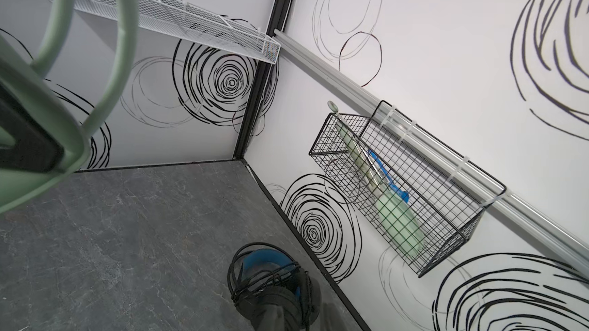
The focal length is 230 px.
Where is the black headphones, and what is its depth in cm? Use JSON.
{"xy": [255, 292], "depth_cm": 45.8}
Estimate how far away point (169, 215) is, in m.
0.574
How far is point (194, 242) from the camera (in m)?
0.550
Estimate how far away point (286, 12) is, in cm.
66.3
